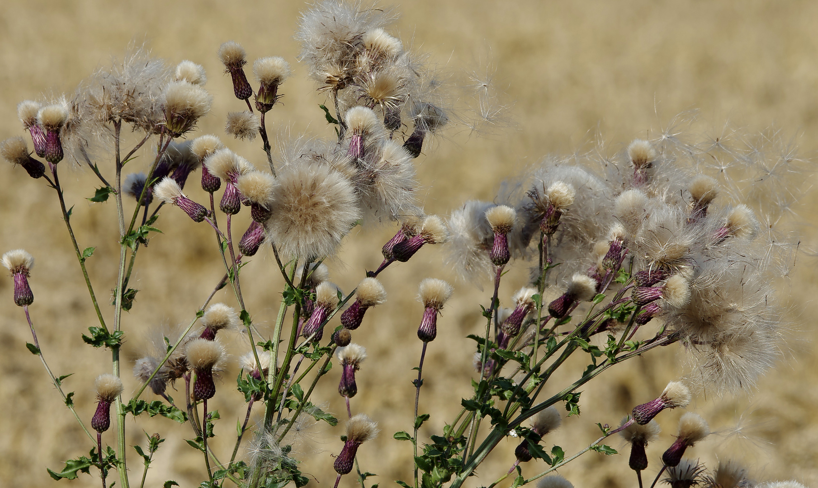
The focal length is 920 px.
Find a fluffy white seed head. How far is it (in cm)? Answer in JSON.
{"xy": [312, 211], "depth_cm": 31.0}
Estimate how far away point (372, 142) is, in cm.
32.7
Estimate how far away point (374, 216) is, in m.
0.337
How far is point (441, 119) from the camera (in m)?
0.359
